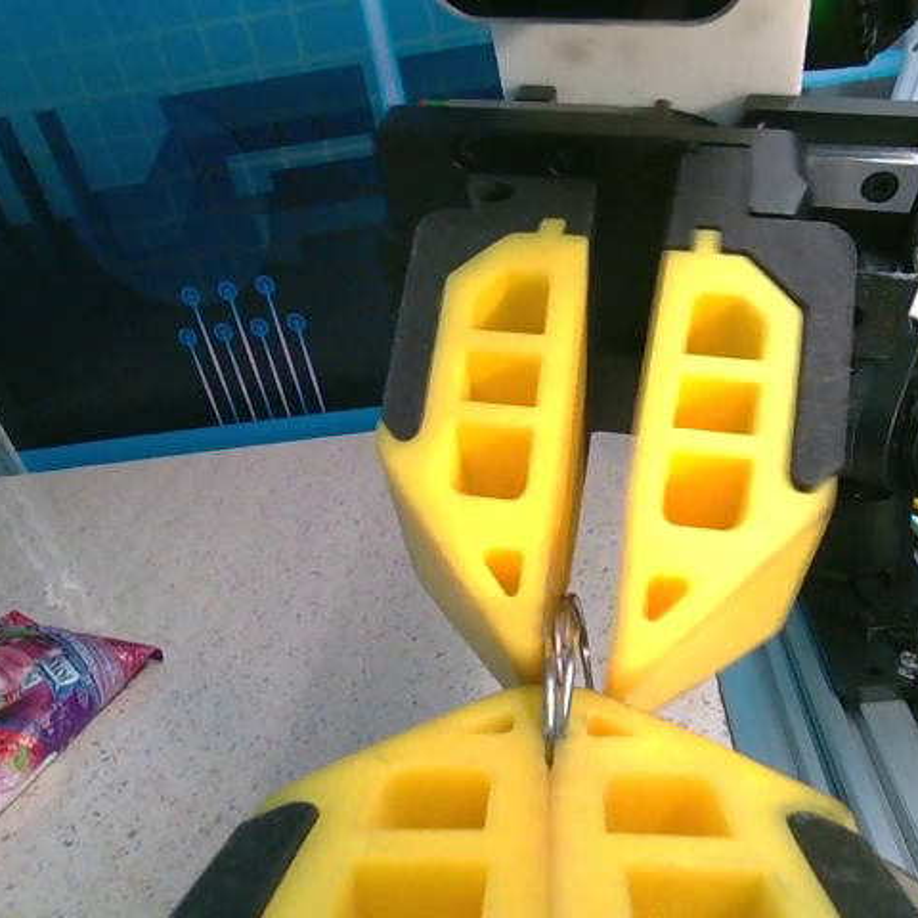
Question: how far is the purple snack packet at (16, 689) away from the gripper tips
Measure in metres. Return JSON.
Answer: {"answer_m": 0.437}

